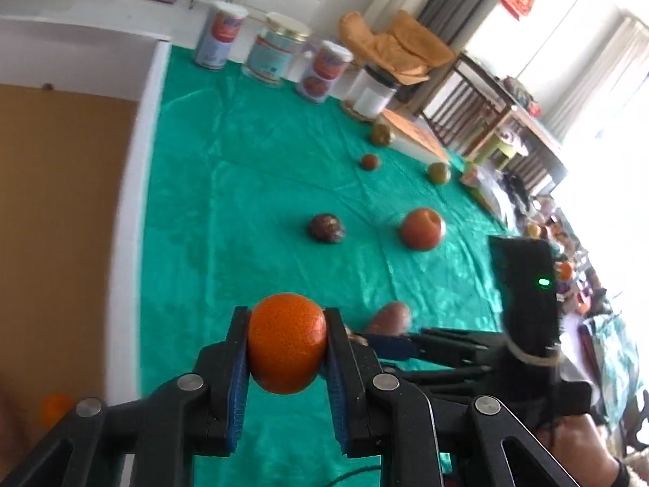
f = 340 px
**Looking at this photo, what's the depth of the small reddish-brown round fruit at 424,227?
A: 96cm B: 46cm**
B

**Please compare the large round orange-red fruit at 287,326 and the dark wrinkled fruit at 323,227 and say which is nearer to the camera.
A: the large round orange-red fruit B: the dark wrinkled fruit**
A

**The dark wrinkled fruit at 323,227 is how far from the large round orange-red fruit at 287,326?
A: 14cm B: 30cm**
B

